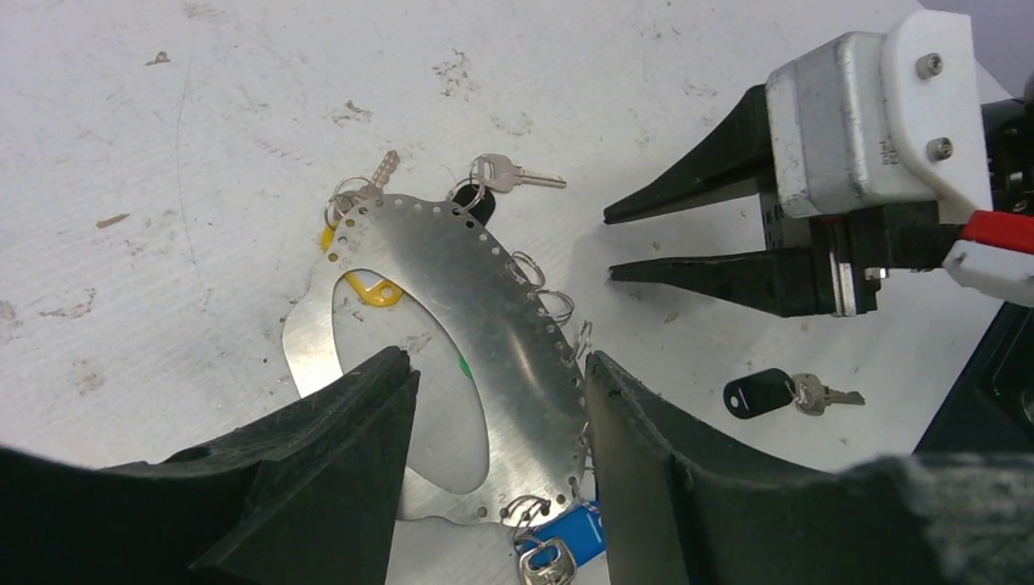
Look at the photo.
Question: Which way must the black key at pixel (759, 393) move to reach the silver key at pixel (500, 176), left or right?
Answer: left

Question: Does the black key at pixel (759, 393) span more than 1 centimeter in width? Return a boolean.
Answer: true

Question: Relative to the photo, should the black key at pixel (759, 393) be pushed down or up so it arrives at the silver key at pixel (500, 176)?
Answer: up

